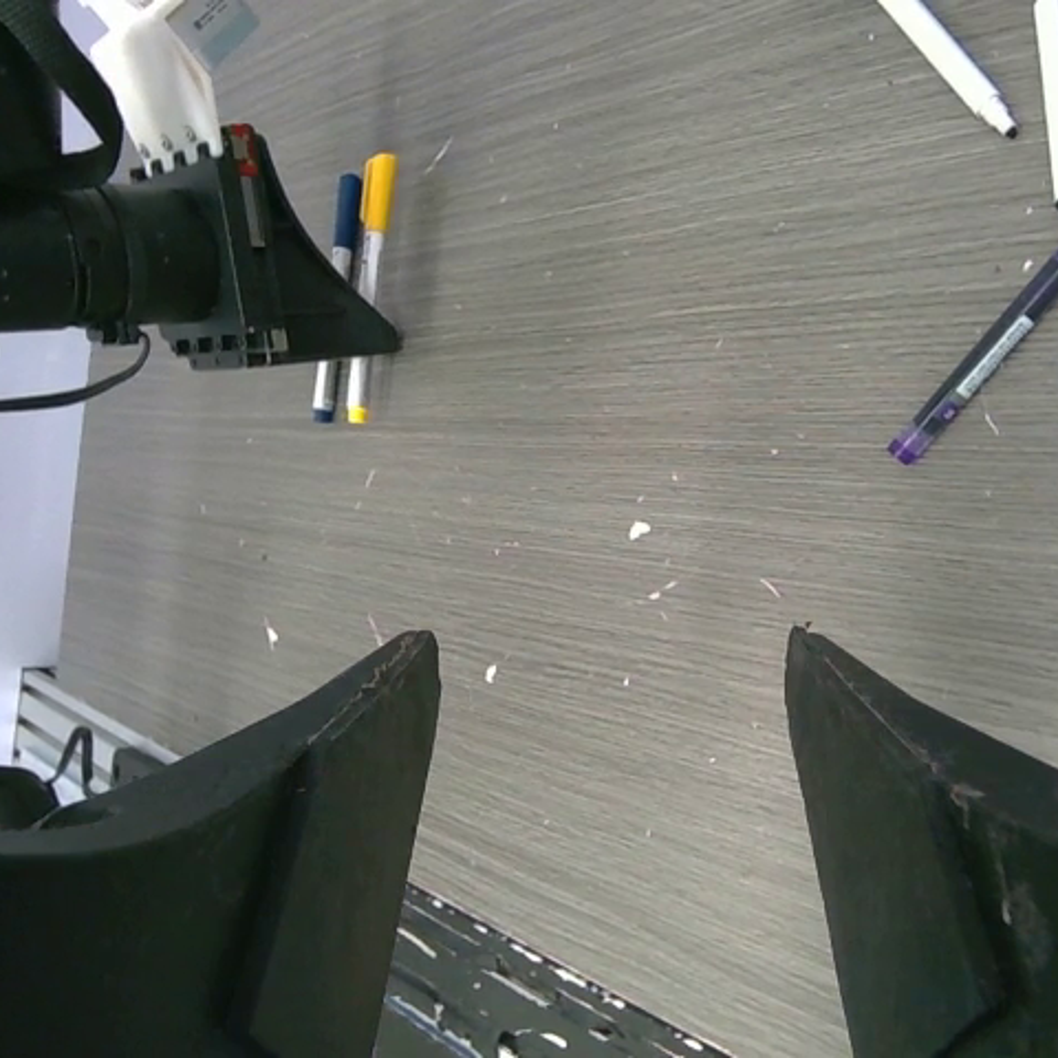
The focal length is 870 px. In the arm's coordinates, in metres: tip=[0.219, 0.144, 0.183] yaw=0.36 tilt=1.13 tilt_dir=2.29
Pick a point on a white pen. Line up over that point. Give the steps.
White pen: pixel (997, 115)
Where the gripper would land: (926, 647)
Gap right in the picture: about 0.036 m
Gap up in the picture: about 0.168 m
Picture right, in the arm's axes = (cos(yaw), sin(yaw)) = (cos(0.36), sin(0.36)) = (0.936, 0.352)
Picture up, in the arm's axes = (-sin(yaw), cos(yaw)) = (-0.352, 0.936)
Move = gap right * picture right + gap up * picture up = 0.036 * (0.936, 0.352) + 0.168 * (-0.352, 0.936) = (-0.025, 0.170) m
Target = tip + move = (0.219, 0.144) + (-0.025, 0.170) = (0.194, 0.314) m
Length of the move = sqrt((-0.025)^2 + 0.170^2) = 0.172 m
Already lined up (within 0.02 m)? 0.172 >= 0.02, so no
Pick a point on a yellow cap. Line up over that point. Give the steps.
Yellow cap: pixel (380, 170)
Where the gripper would land: (926, 647)
Gap right in the picture: about -0.265 m
Gap up in the picture: about 0.253 m
Picture right, in the arm's axes = (cos(yaw), sin(yaw)) = (cos(0.36), sin(0.36)) = (0.936, 0.352)
Picture up, in the arm's axes = (-sin(yaw), cos(yaw)) = (-0.352, 0.936)
Move = gap right * picture right + gap up * picture up = -0.265 * (0.936, 0.352) + 0.253 * (-0.352, 0.936) = (-0.337, 0.144) m
Target = tip + move = (0.219, 0.144) + (-0.337, 0.144) = (-0.118, 0.288) m
Length of the move = sqrt((-0.337)^2 + 0.144^2) = 0.366 m
Already lined up (within 0.02 m)? 0.366 >= 0.02, so no
